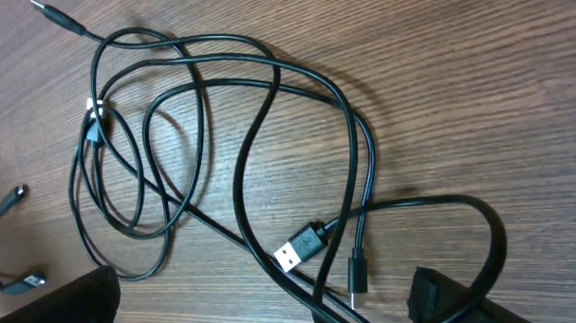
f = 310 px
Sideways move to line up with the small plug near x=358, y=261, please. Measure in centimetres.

4.2 cm to the right, roughly.

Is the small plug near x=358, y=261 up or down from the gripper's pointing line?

It's down.

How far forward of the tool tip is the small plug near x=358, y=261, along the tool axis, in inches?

Estimated 1.7 in.

